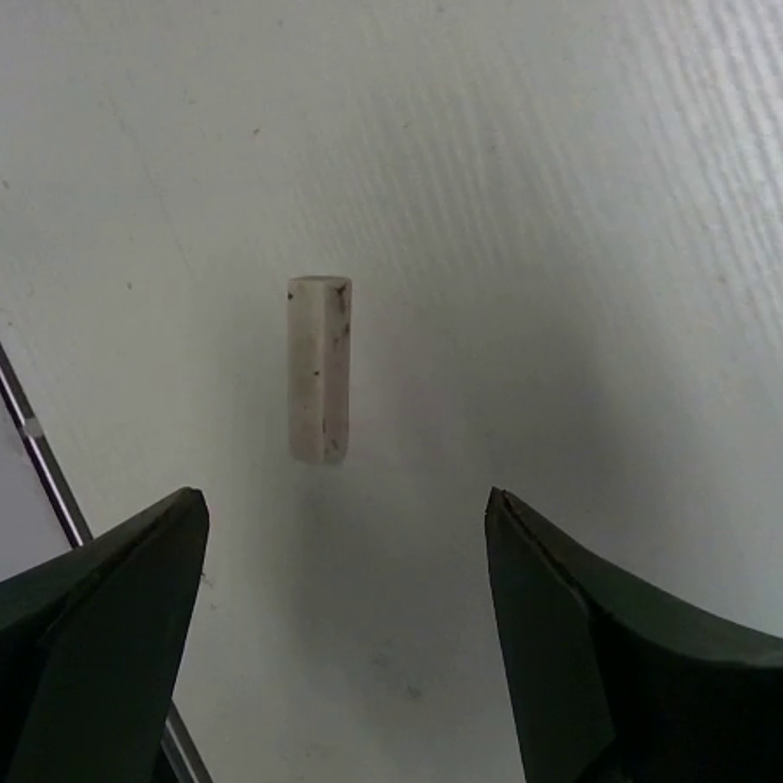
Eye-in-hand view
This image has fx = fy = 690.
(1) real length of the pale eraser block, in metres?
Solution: From one end to the other, the pale eraser block is roughly 0.054 m.
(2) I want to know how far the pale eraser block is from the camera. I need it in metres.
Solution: Judging by eye, the pale eraser block is 0.191 m from the camera.
